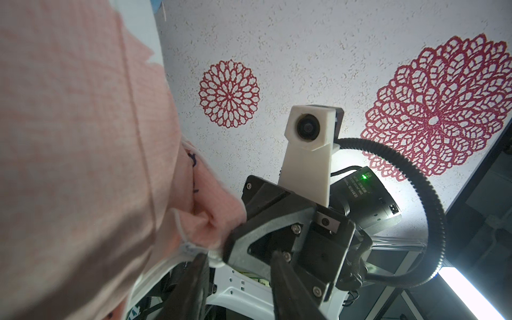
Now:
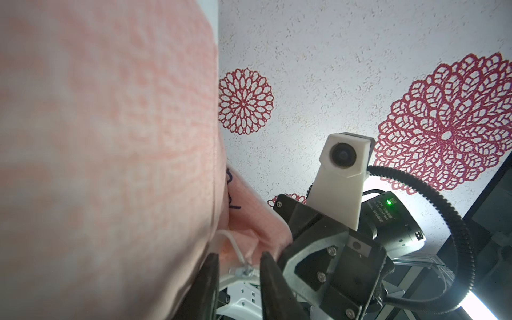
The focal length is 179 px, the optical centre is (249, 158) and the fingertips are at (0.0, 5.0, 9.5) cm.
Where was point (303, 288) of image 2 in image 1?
[264, 269]
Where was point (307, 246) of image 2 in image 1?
[262, 225]
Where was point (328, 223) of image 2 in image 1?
[293, 200]
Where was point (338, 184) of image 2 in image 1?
[304, 159]
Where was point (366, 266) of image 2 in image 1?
[333, 242]
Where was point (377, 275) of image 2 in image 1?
[345, 250]
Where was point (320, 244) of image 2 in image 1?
[279, 222]
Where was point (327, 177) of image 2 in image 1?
[294, 153]
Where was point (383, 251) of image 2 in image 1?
[351, 225]
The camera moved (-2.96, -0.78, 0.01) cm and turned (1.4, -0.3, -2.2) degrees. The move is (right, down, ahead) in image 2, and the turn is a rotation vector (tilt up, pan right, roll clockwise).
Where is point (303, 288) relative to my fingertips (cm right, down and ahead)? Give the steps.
Match in image 1: (264, 269)
Lens distortion: small
Without the rotation = (264, 269) rotated by (-1.4, 0.3, 2.2) degrees = (261, 276)
Parallax in x = 261 − 303 = -42 px
Pixels from centre = 261 − 249 = 12 px
Depth = (focal length × move right − pixels from centre × move ahead) / parallax = (179 × (-2.96) − 12 × 0.01) / (-42) = (-529.84 − 0.12) / (-42) = -529.96 / (-42) = 12.6 cm
Right of the camera ≈ 3.8 cm
Down from the camera ≈ 8.6 cm
From the fingertips = (right, down, depth) − fingertips = (3.8, 8.6, 12.6) − (0.0, 5.0, 9.5) = (3.8, 3.6, 3.1) cm
Would closing now pinch that exact spot? no
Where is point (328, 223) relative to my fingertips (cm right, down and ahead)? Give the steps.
Match in image 1: (293, 200)
Lens distortion: small
Without the rotation = (293, 200) rotated by (-1.4, 0.3, 2.2) degrees = (293, 206)
Parallax in x = 293 − 328 = -35 px
Pixels from centre = 293 − 249 = 44 px
Depth = (focal length × move right − pixels from centre × move ahead) / parallax = (179 × (-2.96) − 44 × 0.01) / (-35) = (-529.84 − 0.44) / (-35) = -530.28 / (-35) = 15.2 cm
Right of the camera ≈ 6.6 cm
Down from the camera ≈ 5.1 cm
From the fingertips = (right, down, depth) − fingertips = (6.6, 5.1, 15.2) − (0.0, 5.0, 9.5) = (6.6, 0.1, 5.7) cm
Would closing now pinch that exact spot? no
